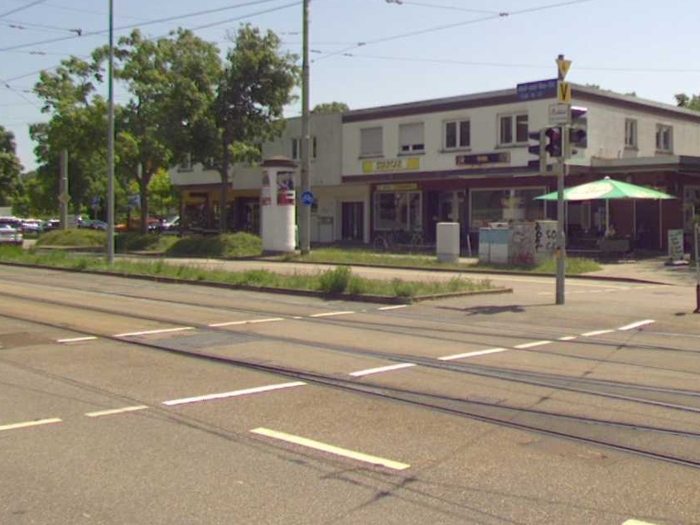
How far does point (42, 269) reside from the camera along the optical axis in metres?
26.8

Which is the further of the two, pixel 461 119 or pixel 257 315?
pixel 461 119

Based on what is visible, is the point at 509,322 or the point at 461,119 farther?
the point at 461,119

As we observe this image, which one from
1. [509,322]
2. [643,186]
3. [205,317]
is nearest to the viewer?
[509,322]

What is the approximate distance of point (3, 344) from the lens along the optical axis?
36.5ft

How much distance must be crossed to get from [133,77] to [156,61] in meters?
2.09

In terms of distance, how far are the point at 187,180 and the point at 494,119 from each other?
25743mm

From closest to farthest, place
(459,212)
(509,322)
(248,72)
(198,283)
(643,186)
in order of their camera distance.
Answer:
(509,322), (198,283), (643,186), (248,72), (459,212)

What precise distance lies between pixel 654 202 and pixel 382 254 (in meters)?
12.2

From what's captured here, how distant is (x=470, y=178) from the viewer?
35989 millimetres

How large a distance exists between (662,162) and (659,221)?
2.61 meters

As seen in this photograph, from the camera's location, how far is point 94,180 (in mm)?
68115

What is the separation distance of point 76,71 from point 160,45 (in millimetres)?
6700

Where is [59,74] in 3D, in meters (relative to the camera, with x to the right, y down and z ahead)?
(-15.34, -9.85, 45.57)

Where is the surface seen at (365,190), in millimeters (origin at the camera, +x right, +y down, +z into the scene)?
(891, -3802, 44400)

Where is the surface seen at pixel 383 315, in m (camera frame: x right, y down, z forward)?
(0.59, 0.86, 14.11)

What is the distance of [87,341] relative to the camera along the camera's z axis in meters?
11.3

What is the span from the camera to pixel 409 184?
42020 mm

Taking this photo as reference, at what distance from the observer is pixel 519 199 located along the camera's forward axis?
41.9 meters

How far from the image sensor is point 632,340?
10.6 m

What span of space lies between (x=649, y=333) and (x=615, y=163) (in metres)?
23.1

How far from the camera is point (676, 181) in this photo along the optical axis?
32.9 metres

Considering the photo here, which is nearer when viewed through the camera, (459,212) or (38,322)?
(38,322)
